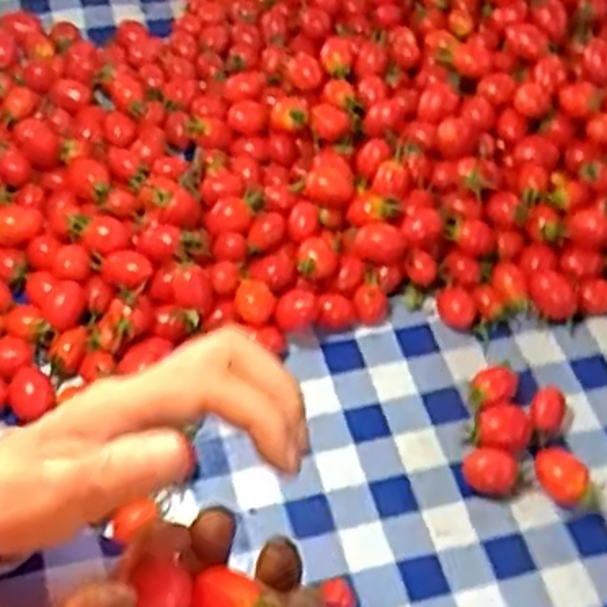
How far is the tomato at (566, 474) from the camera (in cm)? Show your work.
Edges: (562, 448), (563, 506)
Actual size ≈ 3.3 cm
Apparent size = sqrt((563 - 562)^2 + (506 - 448)^2) = 58 px
Focal length ≈ 920 px
Distance = focal length * actual size / apparent size = 920 * 3.3 / 58 = 52.3 cm
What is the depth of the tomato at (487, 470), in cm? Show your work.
Edges: (461, 472), (520, 472)
Actual size ≈ 3.3 cm
Apparent size = 520 - 461 = 59 px
Distance = focal length * actual size / apparent size = 920 * 3.3 / 59 = 51.5 cm
